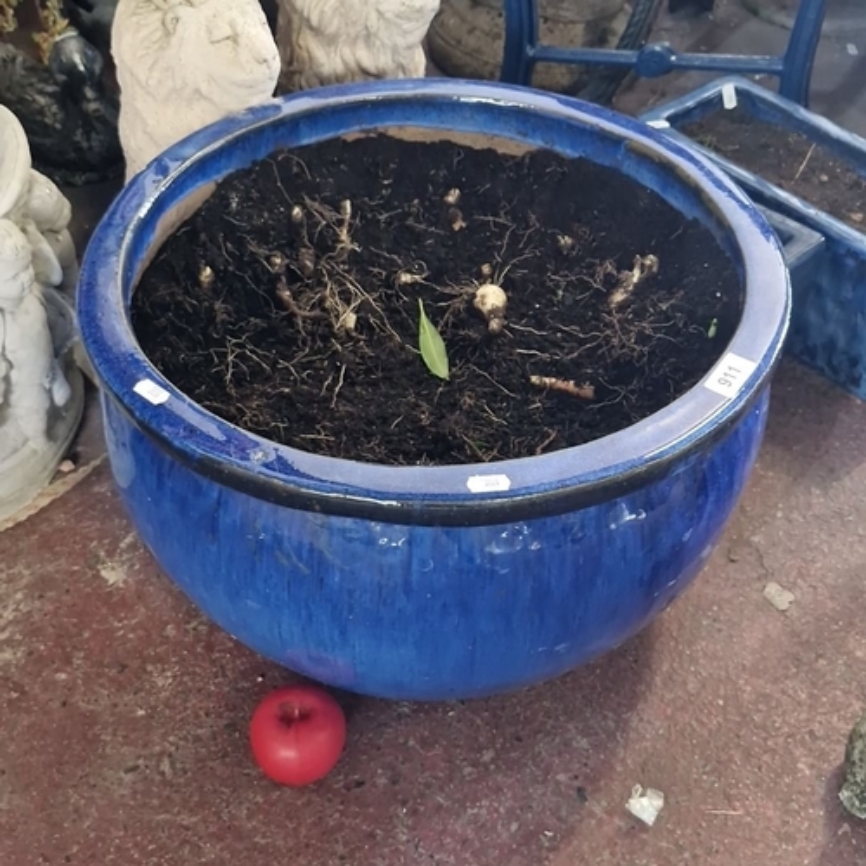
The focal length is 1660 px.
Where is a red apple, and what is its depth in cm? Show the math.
Location: (298, 735)
Edge pixels: (277, 781), (317, 688)
Size in pixels = sqrt((317 - 277)**2 + (781 - 688)**2) = 101 px
True size ~ 7.9 cm
Distance from the camera = focal length * true size / size in pixels = 1660 * 7.9 / 101 = 129.8 cm
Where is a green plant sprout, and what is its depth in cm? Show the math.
Location: (432, 345)
Edge pixels: (418, 300), (442, 378)
Size in pixels = sqrt((442 - 418)**2 + (378 - 300)**2) = 82 px
True size ~ 6.4 cm
Distance from the camera = focal length * true size / size in pixels = 1660 * 6.4 / 82 = 129.6 cm
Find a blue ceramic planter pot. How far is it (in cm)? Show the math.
Location: (428, 527)
Edge pixels: (111, 444), (756, 449)
Size in pixels = sqrt((756 - 111)**2 + (449 - 444)**2) = 645 px
True size ~ 45.4 cm
Distance from the camera = focal length * true size / size in pixels = 1660 * 45.4 / 645 = 116.8 cm
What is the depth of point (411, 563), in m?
1.131
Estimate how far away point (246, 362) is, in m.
1.303
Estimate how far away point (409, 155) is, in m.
1.464
